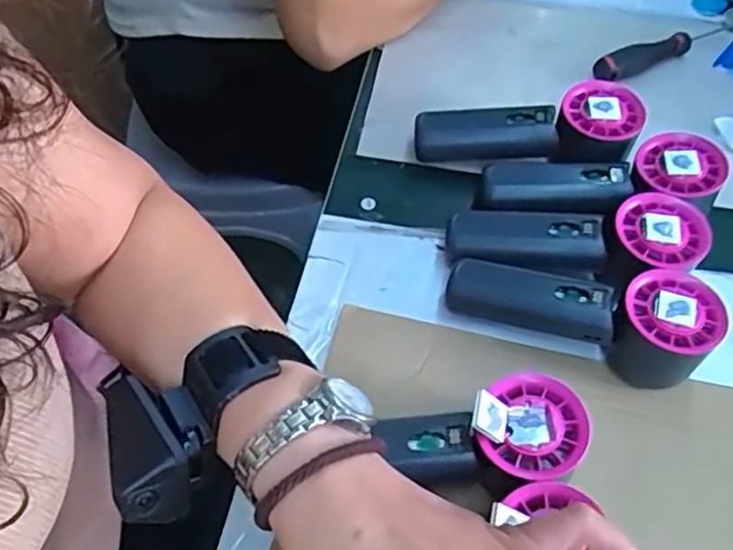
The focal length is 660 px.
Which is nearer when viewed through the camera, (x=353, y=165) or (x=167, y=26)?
(x=353, y=165)

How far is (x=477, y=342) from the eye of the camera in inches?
16.48

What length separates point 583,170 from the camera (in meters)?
0.457

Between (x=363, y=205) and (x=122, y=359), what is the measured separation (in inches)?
8.69

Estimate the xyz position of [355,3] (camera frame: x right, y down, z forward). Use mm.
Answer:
(-8, -213, 527)

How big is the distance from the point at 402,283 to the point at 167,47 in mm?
433

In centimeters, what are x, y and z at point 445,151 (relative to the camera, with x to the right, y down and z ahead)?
(5.8, -9.1, 49.1)

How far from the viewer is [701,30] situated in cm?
58.2

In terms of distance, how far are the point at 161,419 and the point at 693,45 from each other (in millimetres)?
525

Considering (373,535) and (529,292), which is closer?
(373,535)

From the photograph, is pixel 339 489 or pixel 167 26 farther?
pixel 167 26

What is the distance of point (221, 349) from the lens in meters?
0.290

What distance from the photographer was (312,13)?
53.6 cm

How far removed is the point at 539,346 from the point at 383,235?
0.435 ft

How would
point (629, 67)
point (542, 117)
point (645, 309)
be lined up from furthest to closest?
1. point (629, 67)
2. point (542, 117)
3. point (645, 309)

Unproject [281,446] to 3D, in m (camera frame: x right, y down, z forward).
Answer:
(-0.033, 0.067, 0.260)

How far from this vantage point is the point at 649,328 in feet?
1.224

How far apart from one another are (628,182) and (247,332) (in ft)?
0.929

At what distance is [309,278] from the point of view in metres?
0.453

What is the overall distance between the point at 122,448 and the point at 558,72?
0.468 meters

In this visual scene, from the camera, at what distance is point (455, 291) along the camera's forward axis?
41.8 cm

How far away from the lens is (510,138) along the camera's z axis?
0.481 metres

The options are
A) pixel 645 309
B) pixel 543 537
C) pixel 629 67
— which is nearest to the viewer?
pixel 543 537
